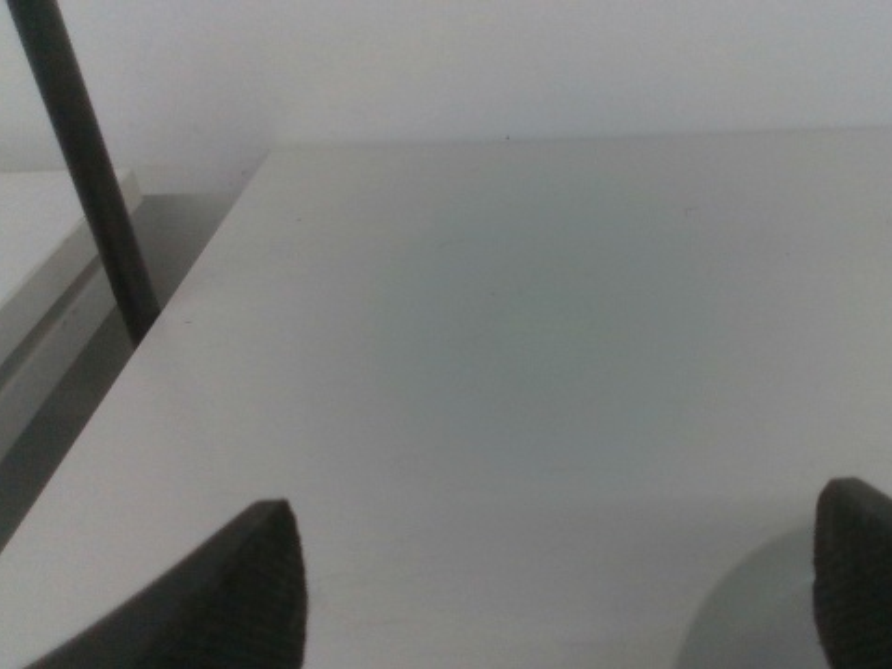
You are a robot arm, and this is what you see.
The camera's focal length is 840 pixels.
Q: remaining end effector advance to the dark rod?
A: around 0.320 m
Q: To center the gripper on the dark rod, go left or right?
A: left
